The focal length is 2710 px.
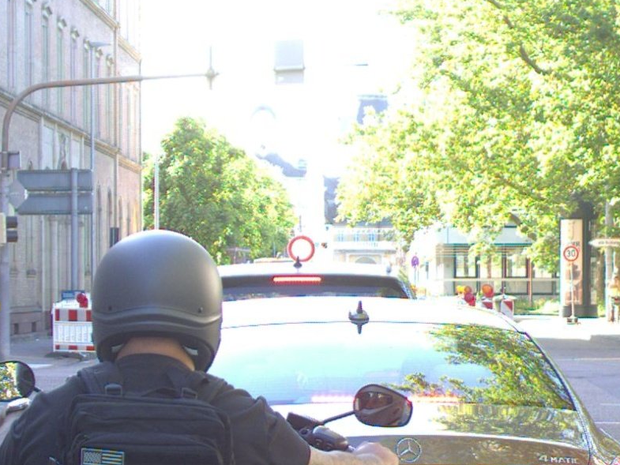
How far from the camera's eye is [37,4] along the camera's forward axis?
220ft

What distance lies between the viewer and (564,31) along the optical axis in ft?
232

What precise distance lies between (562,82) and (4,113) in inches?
789

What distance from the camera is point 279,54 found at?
52292 millimetres

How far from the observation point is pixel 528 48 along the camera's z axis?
250ft

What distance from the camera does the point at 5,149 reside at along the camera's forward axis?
6107 cm

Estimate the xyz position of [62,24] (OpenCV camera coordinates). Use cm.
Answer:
(-645, -541, 7120)

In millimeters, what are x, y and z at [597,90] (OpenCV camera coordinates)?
(7836, -3842, 73751)

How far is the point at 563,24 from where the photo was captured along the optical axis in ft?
249

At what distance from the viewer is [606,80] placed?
70.2 meters

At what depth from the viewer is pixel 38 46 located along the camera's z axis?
66989 millimetres

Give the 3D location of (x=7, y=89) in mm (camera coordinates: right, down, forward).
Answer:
(-6792, -3182, 61120)

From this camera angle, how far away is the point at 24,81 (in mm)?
64008
